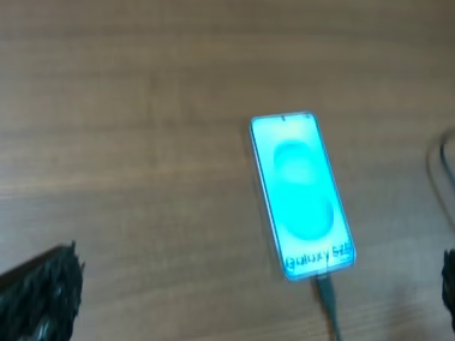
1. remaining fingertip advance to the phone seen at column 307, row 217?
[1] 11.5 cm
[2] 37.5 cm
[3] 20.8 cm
3
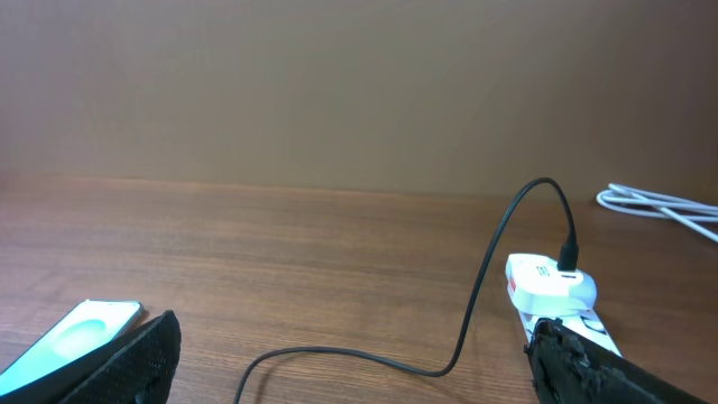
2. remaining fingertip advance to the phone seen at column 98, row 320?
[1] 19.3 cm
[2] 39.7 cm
1
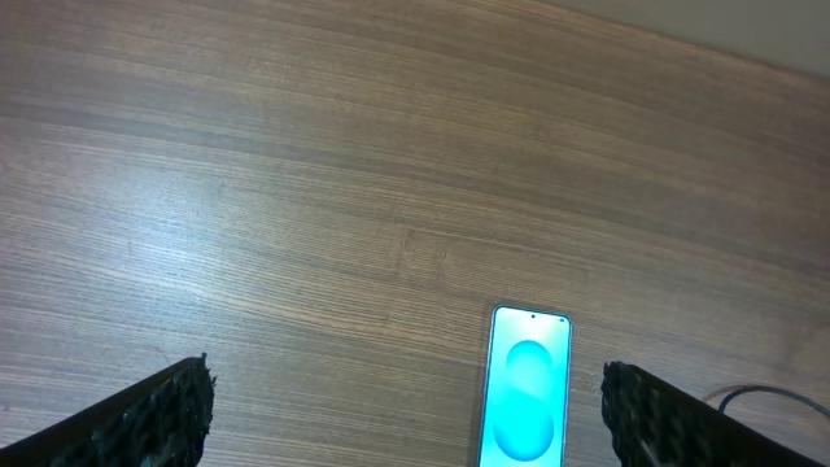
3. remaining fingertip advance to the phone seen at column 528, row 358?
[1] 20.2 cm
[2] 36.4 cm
1
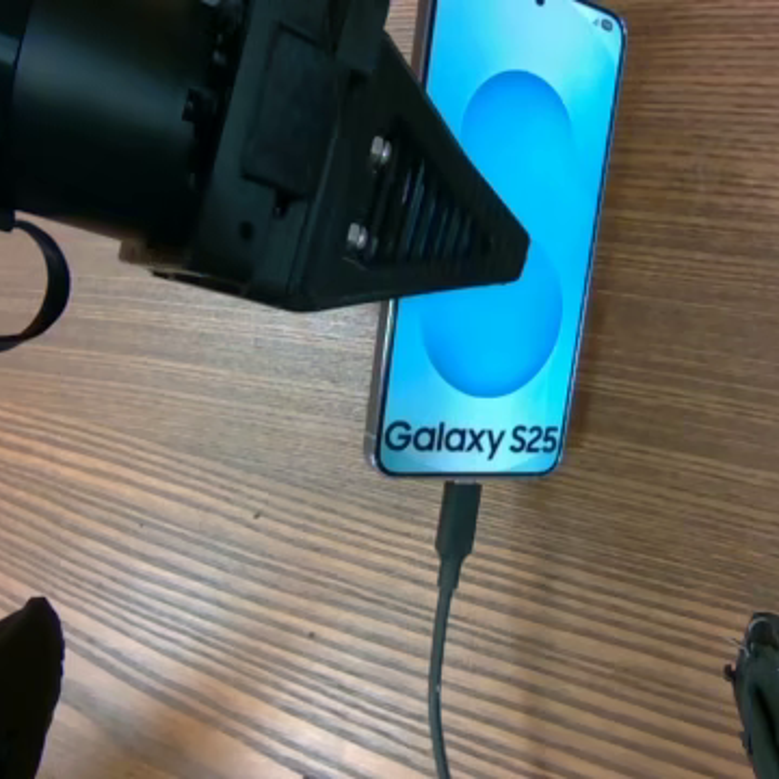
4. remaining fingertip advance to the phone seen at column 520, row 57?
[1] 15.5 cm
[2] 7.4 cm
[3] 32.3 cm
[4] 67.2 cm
1
